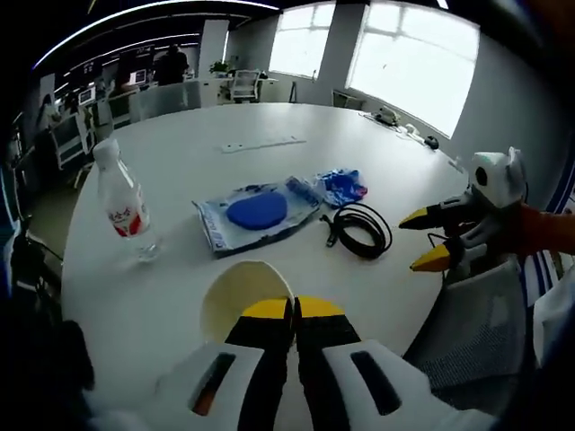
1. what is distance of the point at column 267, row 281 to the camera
117 millimetres.
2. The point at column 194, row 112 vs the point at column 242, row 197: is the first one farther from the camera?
Yes.
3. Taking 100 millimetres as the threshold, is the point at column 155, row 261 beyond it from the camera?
Yes.
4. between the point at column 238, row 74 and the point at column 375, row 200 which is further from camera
The point at column 238, row 74.
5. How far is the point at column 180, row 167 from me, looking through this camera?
389 millimetres.
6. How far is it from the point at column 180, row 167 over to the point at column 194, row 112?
561 millimetres.
